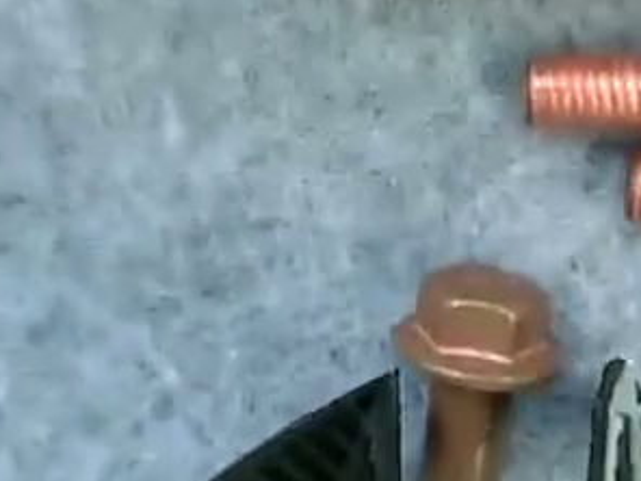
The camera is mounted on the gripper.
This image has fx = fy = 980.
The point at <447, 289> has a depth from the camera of 114 mm.
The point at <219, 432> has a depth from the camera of 130 mm.
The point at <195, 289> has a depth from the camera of 126 mm.
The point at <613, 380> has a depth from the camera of 114 mm.
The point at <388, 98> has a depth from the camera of 117 mm.
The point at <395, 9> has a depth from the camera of 114 mm.
